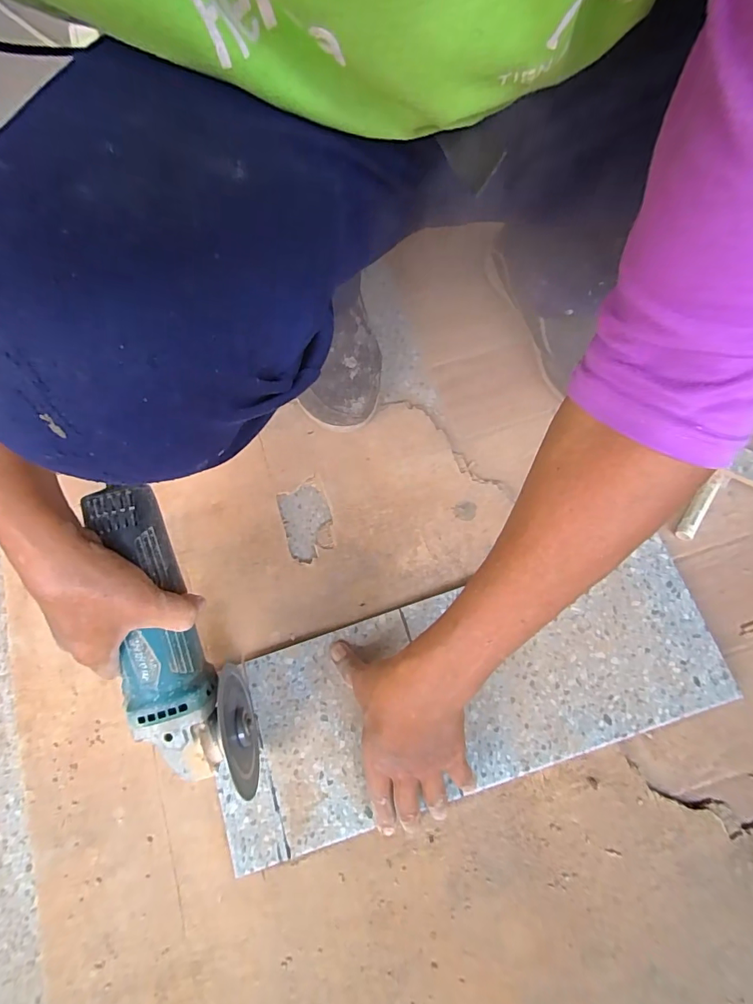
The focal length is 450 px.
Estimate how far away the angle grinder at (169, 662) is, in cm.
39.0
